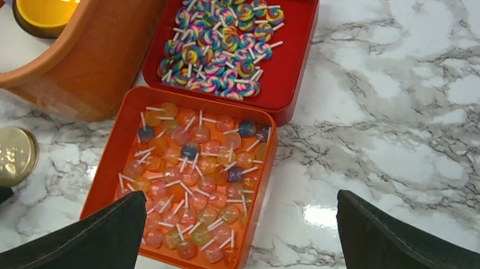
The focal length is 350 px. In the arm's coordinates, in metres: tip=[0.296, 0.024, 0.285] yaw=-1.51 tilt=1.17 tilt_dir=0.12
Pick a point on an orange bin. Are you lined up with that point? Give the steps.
Orange bin: at (79, 79)
Spot straight below the gripper: (277, 237)
Offset right in the image ≈ -0.195 m
Offset up in the image ≈ 0.155 m
Image right, in the arm's axes = (cos(yaw), sin(yaw)) = (cos(-1.51), sin(-1.51)) = (0.061, -0.998)
Image up, in the arm's axes = (-sin(yaw), cos(yaw)) = (0.998, 0.061)
Move = offset right * image right + offset up * image up = -0.195 * (0.061, -0.998) + 0.155 * (0.998, 0.061) = (0.143, 0.204) m
Goal = tip + move = (0.296, 0.024) + (0.143, 0.204) = (0.439, 0.228) m
Distance to move = sqrt(0.143^2 + 0.204^2) = 0.249 m
Lined up (within 0.02 m)? 0.249 >= 0.02, so no
